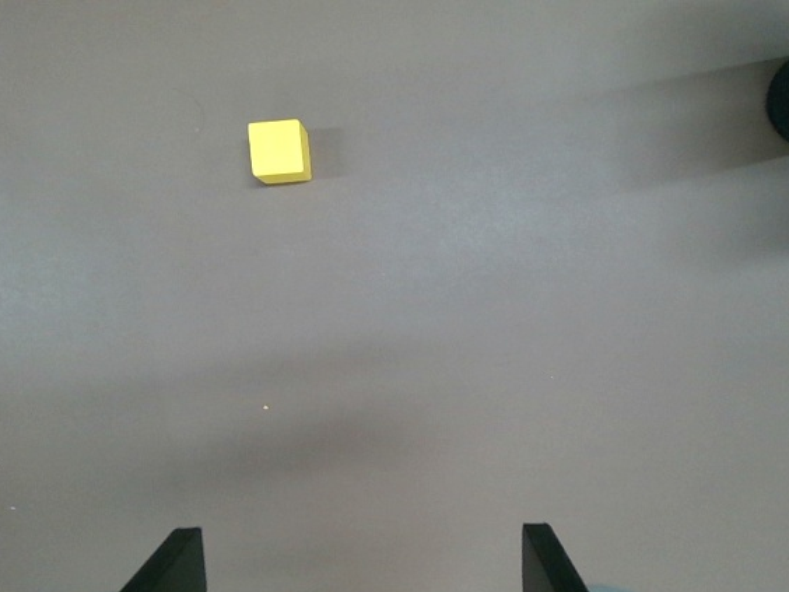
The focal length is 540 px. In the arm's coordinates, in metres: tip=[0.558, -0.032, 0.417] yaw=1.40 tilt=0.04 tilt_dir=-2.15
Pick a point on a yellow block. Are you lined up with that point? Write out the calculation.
Yellow block: pixel (279, 143)
Where the gripper would land: (400, 354)
Offset right in the image ≈ -0.111 m
Offset up in the image ≈ 0.209 m
Image right, in the arm's axes = (cos(yaw), sin(yaw)) = (cos(1.40), sin(1.40)) = (0.170, 0.985)
Image up, in the arm's axes = (-sin(yaw), cos(yaw)) = (-0.985, 0.170)
Move = offset right × image right + offset up × image up = -0.111 × (0.170, 0.985) + 0.209 × (-0.985, 0.170) = (-0.225, -0.074) m
Target = tip + move = (0.558, -0.032) + (-0.225, -0.074) = (0.333, -0.106) m
Distance to move = √((-0.225)² + (-0.074)²) = 0.237 m
Lined up (within 0.02 m)? 0.237 ≥ 0.02, so no
